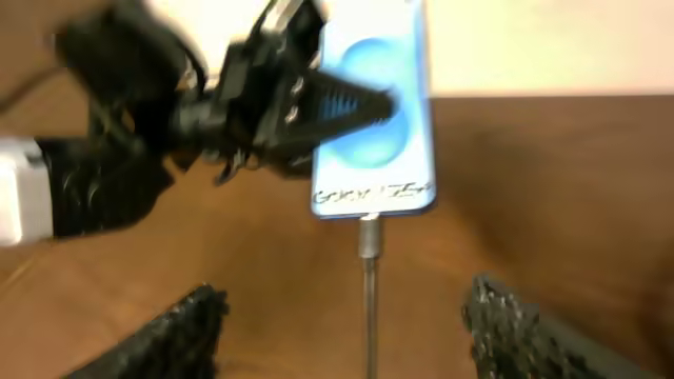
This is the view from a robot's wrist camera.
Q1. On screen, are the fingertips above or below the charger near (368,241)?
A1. below

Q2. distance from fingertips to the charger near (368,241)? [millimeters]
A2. 113

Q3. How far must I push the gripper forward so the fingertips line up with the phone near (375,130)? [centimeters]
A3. 14.1

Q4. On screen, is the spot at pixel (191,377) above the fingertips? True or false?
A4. false

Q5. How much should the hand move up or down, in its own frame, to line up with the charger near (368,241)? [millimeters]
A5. 44 down

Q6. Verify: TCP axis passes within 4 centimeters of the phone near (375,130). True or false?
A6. true

